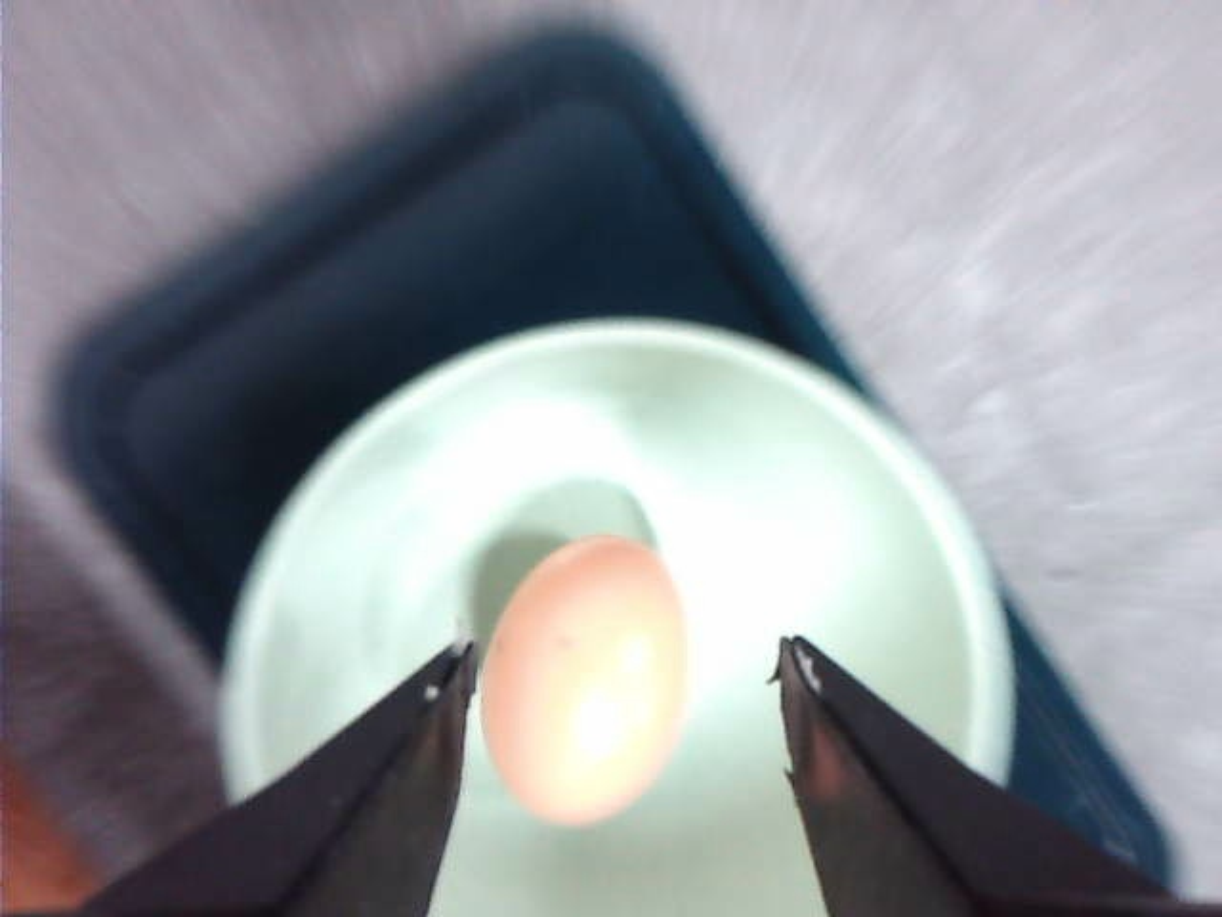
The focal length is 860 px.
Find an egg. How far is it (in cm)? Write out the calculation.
Position in the image: (583, 686)
Endpoints: (577, 542), (588, 823)
Size in pixels = √((588 - 577)² + (823 - 542)²) = 281 px
Physical size ≈ 5.9 cm
Distance from the camera = focal length · physical size / size in pixels = 860 · 5.9 / 281 = 18.1 cm
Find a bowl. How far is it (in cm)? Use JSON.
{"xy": [690, 440], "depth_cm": 19.0}
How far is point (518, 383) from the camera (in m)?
0.164
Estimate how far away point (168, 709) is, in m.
0.203
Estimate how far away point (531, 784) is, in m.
0.179
